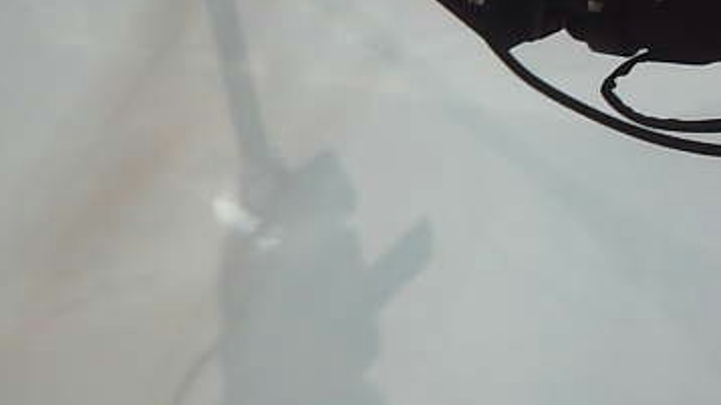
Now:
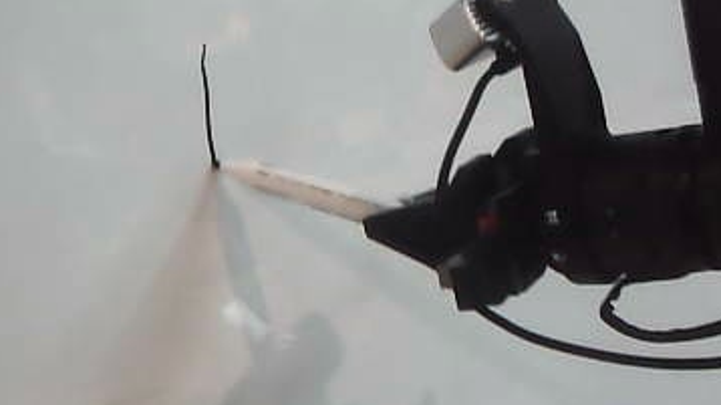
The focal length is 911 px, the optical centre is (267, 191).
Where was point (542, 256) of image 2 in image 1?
moved
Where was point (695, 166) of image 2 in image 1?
moved
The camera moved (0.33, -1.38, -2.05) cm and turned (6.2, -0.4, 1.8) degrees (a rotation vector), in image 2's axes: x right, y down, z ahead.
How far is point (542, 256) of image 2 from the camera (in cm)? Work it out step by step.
In image 1: it moved, so can't triangulate
Estimated depth ≈ 37.2 cm
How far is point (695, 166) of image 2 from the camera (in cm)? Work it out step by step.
In image 1: it moved, so can't triangulate
Estimated depth ≈ 33.0 cm
